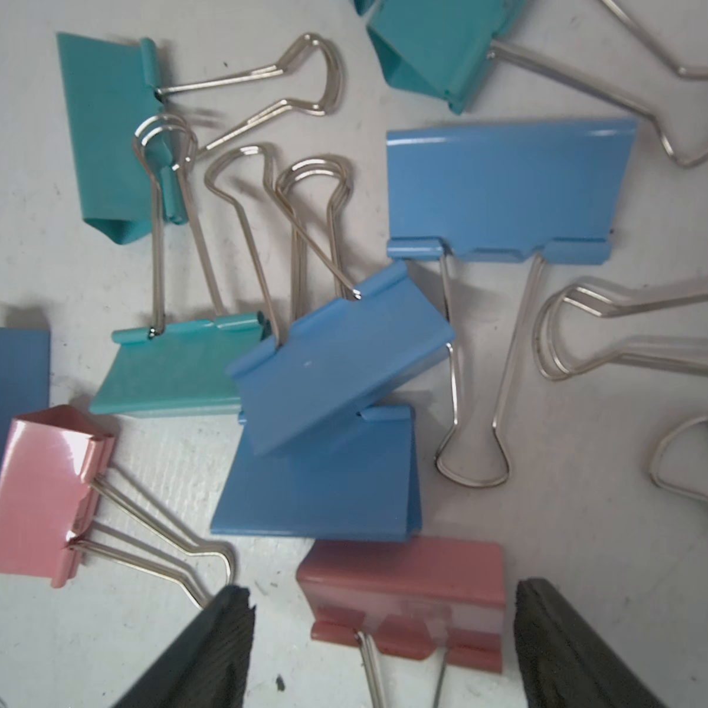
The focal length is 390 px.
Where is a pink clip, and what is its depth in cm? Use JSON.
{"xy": [407, 569], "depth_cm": 9.3}
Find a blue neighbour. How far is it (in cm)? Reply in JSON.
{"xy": [315, 485], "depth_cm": 9.4}
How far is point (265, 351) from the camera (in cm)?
9.8
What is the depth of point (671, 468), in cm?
8.9
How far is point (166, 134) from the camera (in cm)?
11.0
